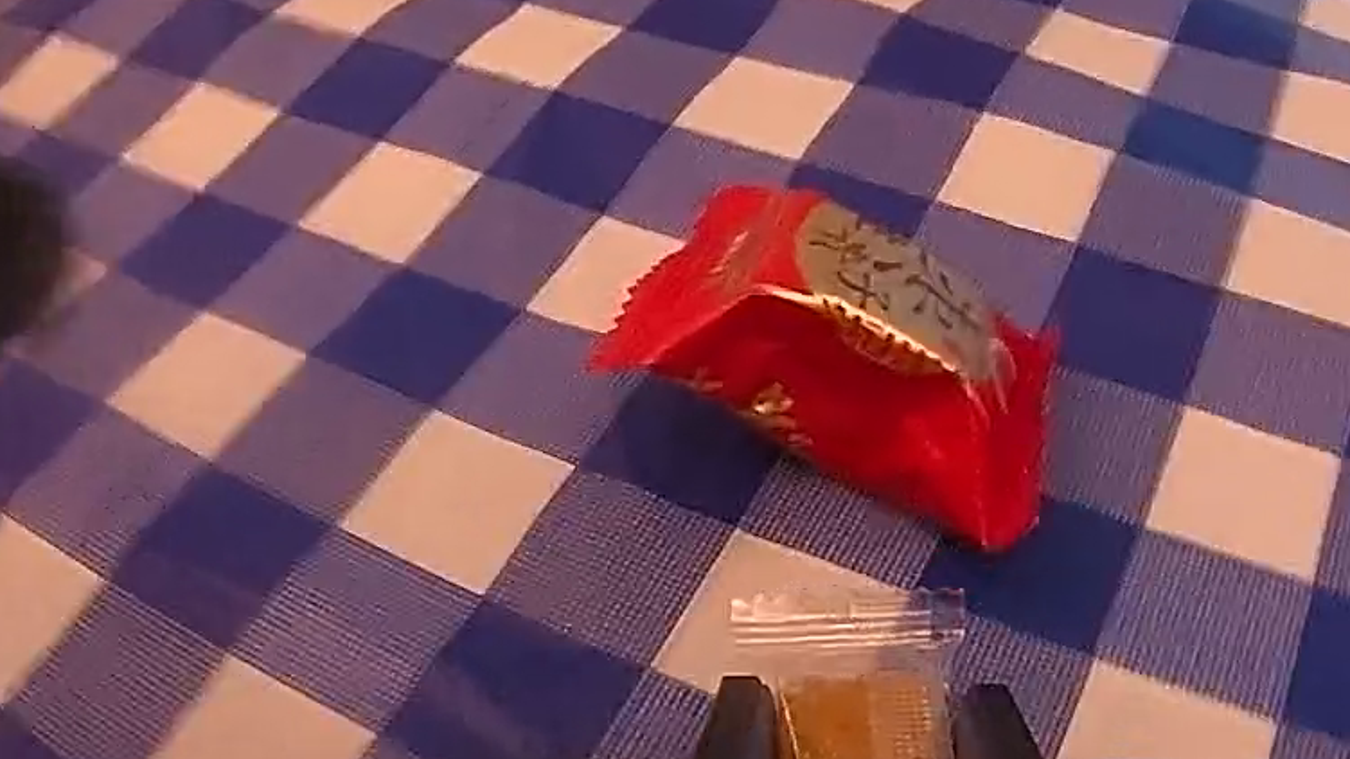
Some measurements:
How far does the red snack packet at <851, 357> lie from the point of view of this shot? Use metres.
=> 0.191 metres
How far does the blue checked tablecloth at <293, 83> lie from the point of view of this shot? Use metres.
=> 0.272 metres
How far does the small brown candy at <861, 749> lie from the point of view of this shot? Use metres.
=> 0.135 metres
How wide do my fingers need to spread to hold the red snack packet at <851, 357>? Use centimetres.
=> 3.7 centimetres
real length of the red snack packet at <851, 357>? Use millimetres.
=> 64 millimetres
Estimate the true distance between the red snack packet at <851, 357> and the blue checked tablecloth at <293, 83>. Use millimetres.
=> 161 millimetres
